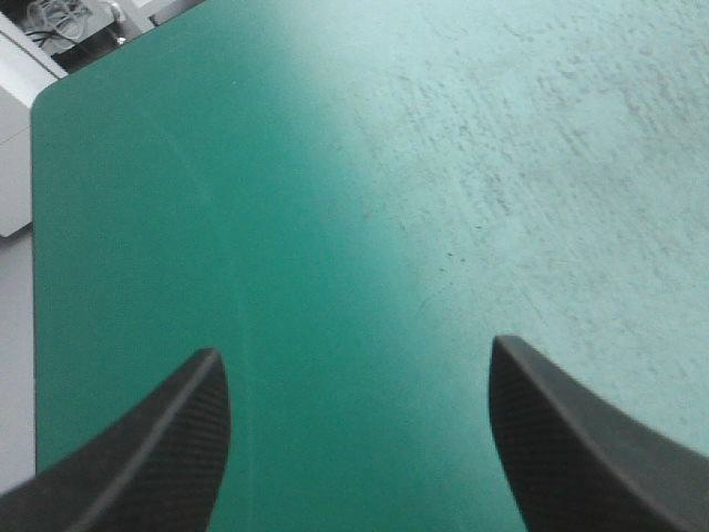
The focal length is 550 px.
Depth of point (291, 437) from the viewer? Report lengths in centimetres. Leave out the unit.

38.5

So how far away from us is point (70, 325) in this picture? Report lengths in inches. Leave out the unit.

19.7

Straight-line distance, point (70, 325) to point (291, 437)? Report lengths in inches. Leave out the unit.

9.8

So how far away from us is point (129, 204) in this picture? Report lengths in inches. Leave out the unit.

21.3

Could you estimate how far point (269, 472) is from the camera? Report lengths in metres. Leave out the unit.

0.380

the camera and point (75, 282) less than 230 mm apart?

No

